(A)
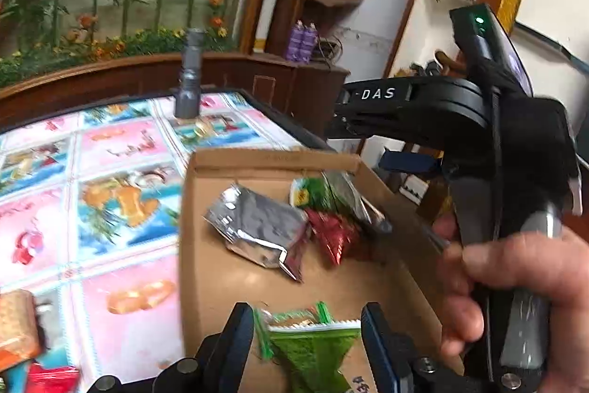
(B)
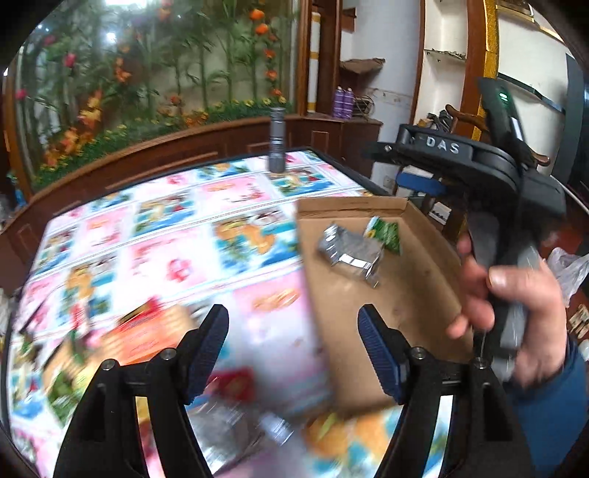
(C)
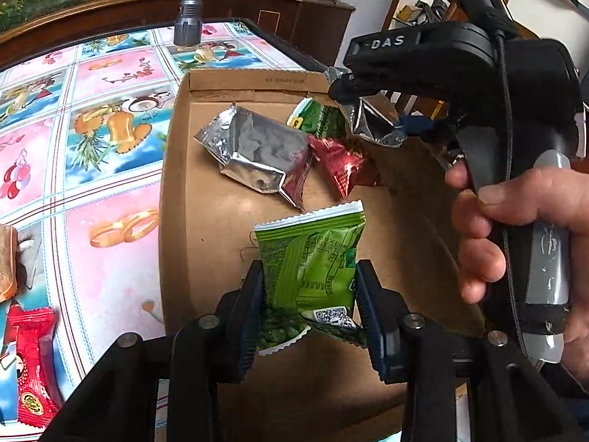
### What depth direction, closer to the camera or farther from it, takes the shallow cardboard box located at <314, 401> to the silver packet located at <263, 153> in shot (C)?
Farther.

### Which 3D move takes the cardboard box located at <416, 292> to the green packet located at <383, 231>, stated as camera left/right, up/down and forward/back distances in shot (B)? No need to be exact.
Left by 0.03 m, up by 0.08 m, forward by 0.04 m.

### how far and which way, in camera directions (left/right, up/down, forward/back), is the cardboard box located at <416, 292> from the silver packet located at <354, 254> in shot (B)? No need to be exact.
Right by 0.08 m, down by 0.05 m, back by 0.01 m.

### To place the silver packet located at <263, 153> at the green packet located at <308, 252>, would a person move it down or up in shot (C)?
Down.

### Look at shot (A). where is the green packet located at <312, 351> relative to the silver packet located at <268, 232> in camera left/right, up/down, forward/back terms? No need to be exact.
Right by 0.03 m, down by 0.07 m, back by 0.07 m.

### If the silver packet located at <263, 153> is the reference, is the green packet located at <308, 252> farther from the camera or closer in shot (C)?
Closer.

